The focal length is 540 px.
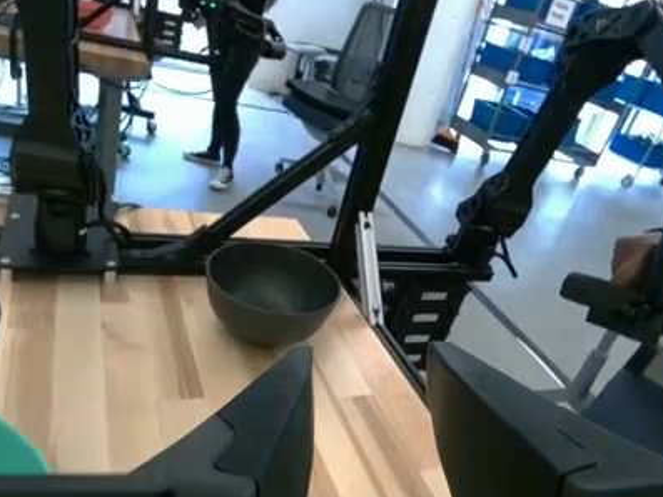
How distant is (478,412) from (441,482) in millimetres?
458

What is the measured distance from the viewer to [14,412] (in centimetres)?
43.2

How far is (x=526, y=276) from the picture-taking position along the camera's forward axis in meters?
3.22

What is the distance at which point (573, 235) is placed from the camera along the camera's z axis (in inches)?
160.05

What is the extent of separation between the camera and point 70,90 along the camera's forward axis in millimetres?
521

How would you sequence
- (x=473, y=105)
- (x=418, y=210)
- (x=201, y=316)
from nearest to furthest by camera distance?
(x=201, y=316)
(x=418, y=210)
(x=473, y=105)

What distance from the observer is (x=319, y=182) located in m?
3.51

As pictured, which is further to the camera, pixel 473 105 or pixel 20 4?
pixel 473 105

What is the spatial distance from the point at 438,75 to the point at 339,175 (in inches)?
77.30

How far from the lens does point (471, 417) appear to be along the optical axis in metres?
0.08

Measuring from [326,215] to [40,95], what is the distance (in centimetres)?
268.1

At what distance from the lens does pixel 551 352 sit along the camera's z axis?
8.201 feet

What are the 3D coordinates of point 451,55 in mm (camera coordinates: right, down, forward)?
(1067, -1712, 4916)

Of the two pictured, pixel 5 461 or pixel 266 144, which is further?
pixel 266 144

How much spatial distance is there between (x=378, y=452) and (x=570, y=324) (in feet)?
8.54

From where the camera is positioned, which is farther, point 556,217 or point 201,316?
point 556,217

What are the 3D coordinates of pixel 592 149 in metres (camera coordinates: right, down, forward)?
(2.493, -0.946, 5.266)

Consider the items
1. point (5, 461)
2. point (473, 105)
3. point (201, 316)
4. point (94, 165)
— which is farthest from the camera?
point (473, 105)

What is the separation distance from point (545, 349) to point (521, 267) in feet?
2.90

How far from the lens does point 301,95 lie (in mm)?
3305

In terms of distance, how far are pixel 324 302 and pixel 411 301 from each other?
27.9 centimetres

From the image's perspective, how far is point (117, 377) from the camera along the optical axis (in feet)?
1.63

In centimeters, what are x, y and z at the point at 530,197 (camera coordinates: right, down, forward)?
(29.5, -7.5, 81.4)
